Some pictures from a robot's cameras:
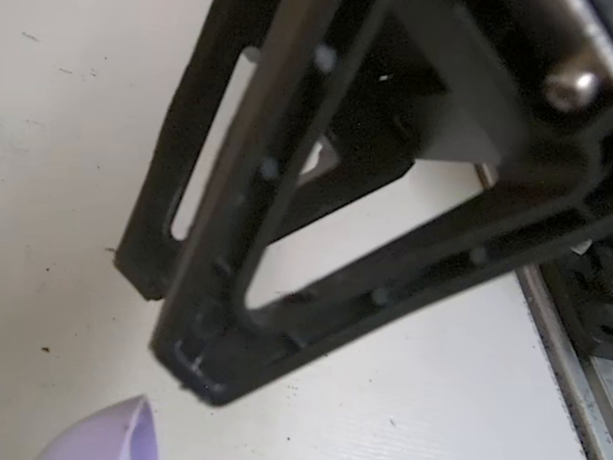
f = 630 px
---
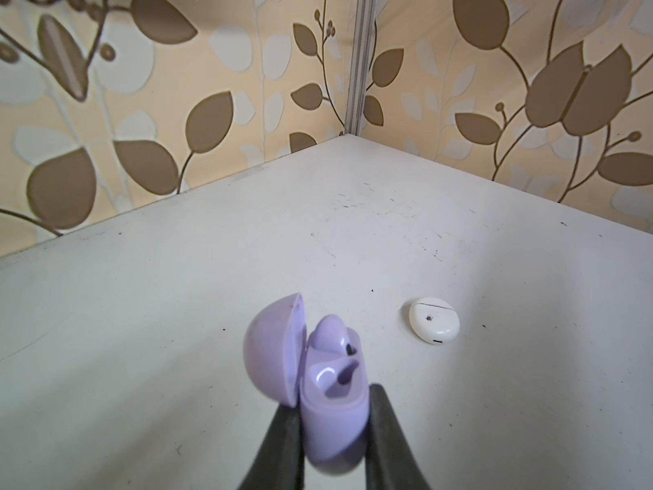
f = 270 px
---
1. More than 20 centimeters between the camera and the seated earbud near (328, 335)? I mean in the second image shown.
no
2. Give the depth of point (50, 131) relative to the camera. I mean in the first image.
around 34.6 centimeters
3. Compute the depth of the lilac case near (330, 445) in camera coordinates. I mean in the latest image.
around 7.4 centimeters
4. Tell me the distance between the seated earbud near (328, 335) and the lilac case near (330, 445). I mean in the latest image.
around 3.3 centimeters
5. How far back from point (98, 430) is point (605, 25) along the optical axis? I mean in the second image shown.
around 24.9 centimeters
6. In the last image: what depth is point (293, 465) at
around 6.5 centimeters
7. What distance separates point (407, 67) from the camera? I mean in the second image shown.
around 66.8 centimeters
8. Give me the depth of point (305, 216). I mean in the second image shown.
around 42.9 centimeters
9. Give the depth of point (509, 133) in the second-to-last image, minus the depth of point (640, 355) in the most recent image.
-17.1 centimeters
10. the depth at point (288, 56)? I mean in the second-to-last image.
around 8.4 centimeters
